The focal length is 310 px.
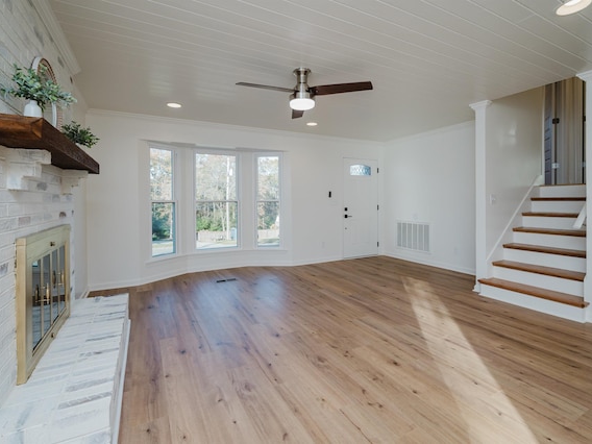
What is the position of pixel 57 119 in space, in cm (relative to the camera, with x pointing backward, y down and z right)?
(-200, -67, -155)

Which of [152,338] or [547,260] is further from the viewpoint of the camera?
[547,260]

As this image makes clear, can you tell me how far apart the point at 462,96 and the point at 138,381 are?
14.2 ft

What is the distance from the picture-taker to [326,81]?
3.20m

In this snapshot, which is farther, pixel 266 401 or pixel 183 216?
pixel 183 216

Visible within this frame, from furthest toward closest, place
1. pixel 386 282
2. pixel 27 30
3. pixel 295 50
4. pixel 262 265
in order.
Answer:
pixel 262 265 > pixel 386 282 > pixel 295 50 > pixel 27 30

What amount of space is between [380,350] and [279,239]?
3.47m

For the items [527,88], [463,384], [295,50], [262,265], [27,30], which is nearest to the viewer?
[27,30]

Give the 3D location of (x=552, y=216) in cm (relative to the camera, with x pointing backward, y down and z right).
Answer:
(-406, -7, 336)

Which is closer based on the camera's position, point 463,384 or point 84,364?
point 84,364

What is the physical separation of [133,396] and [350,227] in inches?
196

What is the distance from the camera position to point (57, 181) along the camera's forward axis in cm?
220

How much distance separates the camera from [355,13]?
207 centimetres

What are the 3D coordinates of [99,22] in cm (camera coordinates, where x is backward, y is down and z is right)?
(-213, -138, -136)

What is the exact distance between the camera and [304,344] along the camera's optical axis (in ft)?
8.62

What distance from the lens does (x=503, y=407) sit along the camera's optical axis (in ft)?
5.98

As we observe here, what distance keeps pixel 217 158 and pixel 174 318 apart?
2976 millimetres

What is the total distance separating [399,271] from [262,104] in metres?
3.46

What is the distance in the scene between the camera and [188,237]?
5.09m

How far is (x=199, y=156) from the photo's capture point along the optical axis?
515cm

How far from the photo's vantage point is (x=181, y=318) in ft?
10.5

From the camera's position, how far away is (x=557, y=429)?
5.37 ft

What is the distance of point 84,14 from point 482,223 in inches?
176
